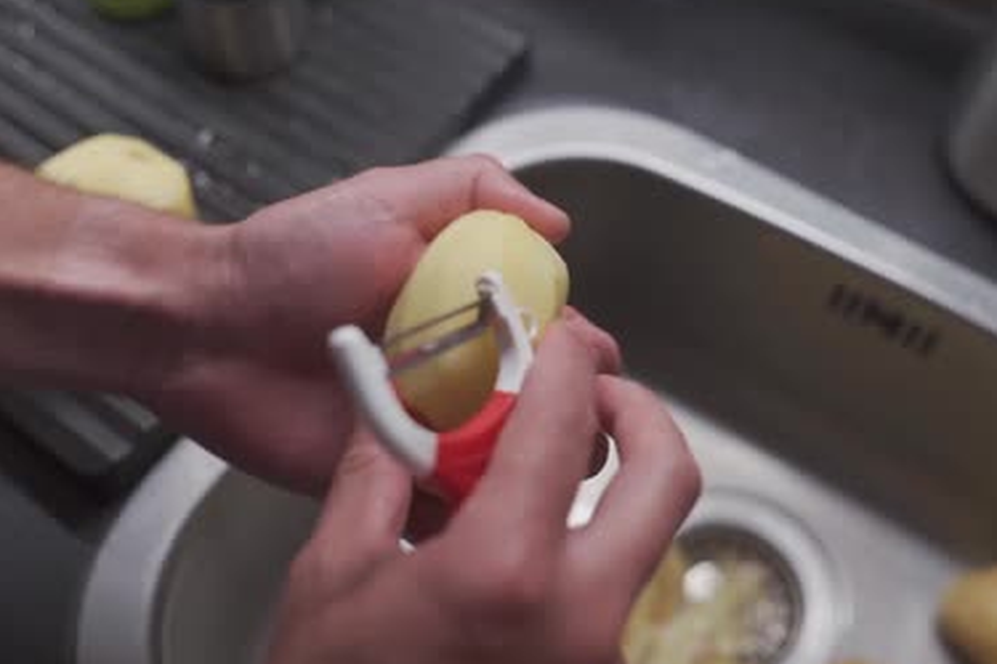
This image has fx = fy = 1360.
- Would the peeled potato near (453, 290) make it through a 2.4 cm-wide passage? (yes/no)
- no
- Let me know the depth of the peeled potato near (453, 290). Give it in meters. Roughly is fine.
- Relative to the camera, the peeled potato near (453, 290) sits at a depth of 0.48 m.
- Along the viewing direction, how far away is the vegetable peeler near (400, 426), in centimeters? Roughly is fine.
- In camera coordinates, the vegetable peeler near (400, 426) has a depth of 40 cm.
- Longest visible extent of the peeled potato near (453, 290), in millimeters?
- In real life, the peeled potato near (453, 290) is about 78 mm long.
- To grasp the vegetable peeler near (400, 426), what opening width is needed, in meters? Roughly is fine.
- Edge to edge, the vegetable peeler near (400, 426) spans 0.06 m.
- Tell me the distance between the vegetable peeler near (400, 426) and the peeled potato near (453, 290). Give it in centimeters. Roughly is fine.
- Going straight from the vegetable peeler near (400, 426) to the peeled potato near (453, 290) covers 9 cm.
